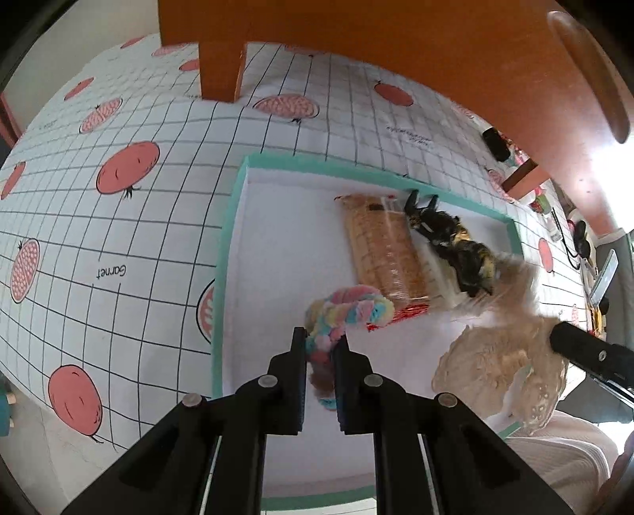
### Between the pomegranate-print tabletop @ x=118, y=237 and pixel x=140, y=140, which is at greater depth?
pixel x=140, y=140

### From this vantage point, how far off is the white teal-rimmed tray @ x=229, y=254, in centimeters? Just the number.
16.2

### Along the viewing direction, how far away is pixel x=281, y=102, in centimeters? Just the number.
22.6

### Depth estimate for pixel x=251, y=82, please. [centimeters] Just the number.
23.1

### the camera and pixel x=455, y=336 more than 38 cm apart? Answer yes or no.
No.

